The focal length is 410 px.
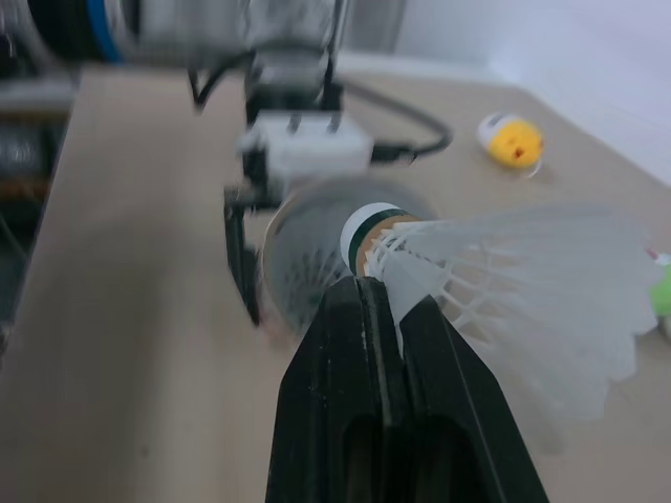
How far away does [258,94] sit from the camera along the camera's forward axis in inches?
10.22

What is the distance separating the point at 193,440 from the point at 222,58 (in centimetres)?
23.0

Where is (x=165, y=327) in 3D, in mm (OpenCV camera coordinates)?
(-119, 52, 284)

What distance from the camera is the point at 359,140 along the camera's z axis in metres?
0.203

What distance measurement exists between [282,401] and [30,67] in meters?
0.328

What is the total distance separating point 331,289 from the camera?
78 millimetres

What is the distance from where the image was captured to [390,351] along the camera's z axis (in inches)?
2.53

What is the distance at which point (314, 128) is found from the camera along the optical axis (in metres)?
0.211

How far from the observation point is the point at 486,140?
54.7cm

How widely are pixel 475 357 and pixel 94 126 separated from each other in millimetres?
500

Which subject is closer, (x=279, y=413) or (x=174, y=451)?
(x=279, y=413)

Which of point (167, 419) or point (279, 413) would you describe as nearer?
point (279, 413)

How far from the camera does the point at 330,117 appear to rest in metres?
0.227

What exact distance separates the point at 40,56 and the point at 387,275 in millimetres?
292

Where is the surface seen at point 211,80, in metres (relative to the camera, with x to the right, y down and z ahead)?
(-0.084, -0.115, 0.275)

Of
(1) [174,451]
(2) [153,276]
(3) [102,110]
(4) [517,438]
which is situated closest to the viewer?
(4) [517,438]

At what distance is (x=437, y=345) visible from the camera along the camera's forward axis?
6.5 cm

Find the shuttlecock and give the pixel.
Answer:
(503, 284)

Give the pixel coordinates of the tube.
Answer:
(305, 263)
